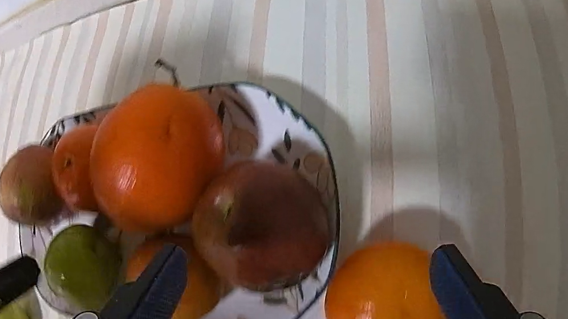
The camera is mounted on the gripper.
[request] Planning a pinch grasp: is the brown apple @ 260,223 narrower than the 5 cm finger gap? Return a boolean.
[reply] false
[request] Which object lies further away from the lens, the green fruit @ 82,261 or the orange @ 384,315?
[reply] the green fruit
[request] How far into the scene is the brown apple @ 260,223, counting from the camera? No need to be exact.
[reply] 15 cm
